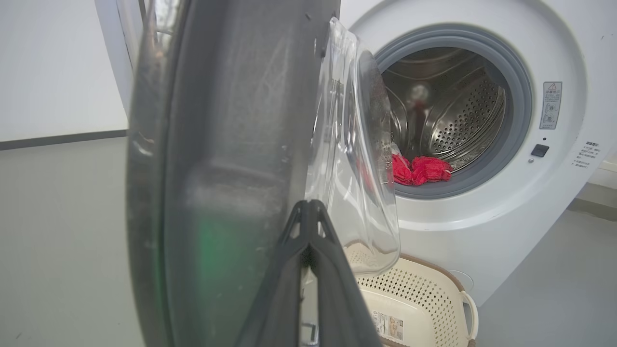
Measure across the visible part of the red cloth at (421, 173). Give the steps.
Actual size ~ 6.6 cm
Edge pixels: (421, 184), (423, 156)
Size in the image = sqrt((423 - 421)**2 + (184 - 156)**2) = 28 px
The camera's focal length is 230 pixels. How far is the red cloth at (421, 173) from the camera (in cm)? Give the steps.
Distance from the camera = focal length * actual size / size in the image = 230 * 6.6 / 28 = 54.2 cm
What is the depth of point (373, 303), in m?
0.59
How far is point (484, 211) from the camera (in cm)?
47.7
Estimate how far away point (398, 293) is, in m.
0.61
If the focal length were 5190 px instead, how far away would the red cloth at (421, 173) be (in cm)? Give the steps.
Distance from the camera = focal length * actual size / size in the image = 5190 * 6.6 / 28 = 1223.4 cm
